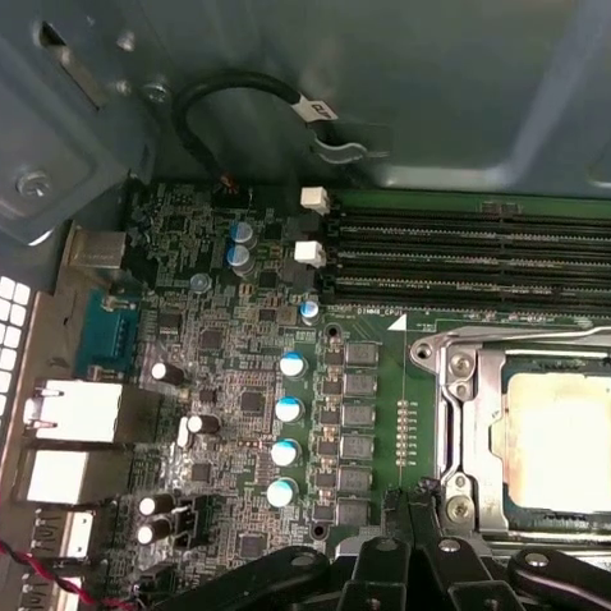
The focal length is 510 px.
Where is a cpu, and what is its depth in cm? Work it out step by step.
Location: (572, 439)
Opposite edges: (564, 371), (564, 511)
Span in the image = 511 - 371 = 140 px
Real span ≈ 4.5 cm
Depth = focal length × real span / span in the image = 510 × 4.5 / 140 = 16.4 cm
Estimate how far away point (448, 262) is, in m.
0.19
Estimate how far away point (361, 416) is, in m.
0.17
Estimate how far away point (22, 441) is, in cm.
14.3
